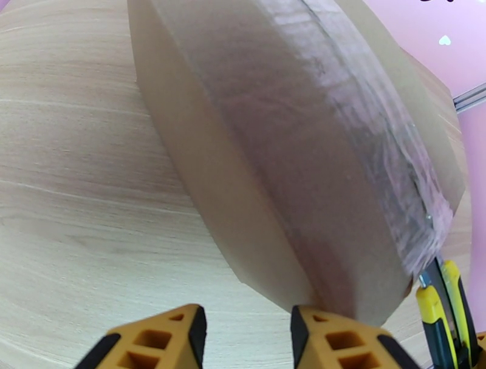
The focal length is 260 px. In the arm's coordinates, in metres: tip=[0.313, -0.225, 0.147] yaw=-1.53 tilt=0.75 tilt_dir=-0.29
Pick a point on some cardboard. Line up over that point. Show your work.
Cardboard: pixel (297, 122)
Where the gripper would land: (202, 274)
Gap right in the image ≈ 0.004 m
Gap up in the image ≈ 0.065 m
Image right, in the arm's axes = (cos(yaw), sin(yaw)) = (cos(-1.53), sin(-1.53)) = (0.041, -0.999)
Image up, in the arm's axes = (-sin(yaw), cos(yaw)) = (0.999, 0.041)
Move = gap right * image right + gap up * image up = 0.004 * (0.041, -0.999) + 0.065 * (0.999, 0.041) = (0.065, -0.001) m
New position = tip + move = (0.313, -0.225) + (0.065, -0.001) = (0.378, -0.226) m
Distance to move = sqrt(0.065^2 + (-0.001)^2) = 0.065 m
Lined up already (within 0.02 m)? 0.065 >= 0.02, so no
